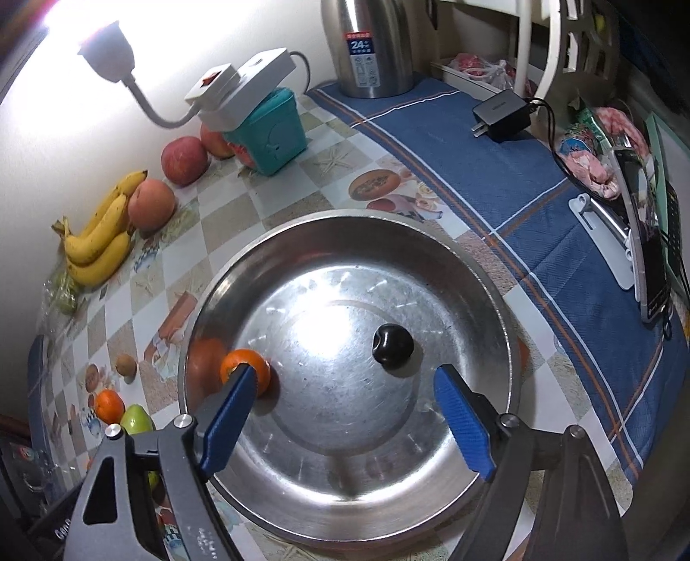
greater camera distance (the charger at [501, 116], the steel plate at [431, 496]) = charger
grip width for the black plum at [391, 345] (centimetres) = 2.8
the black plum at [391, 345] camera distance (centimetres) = 15.9
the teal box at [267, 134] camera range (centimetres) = 23.0
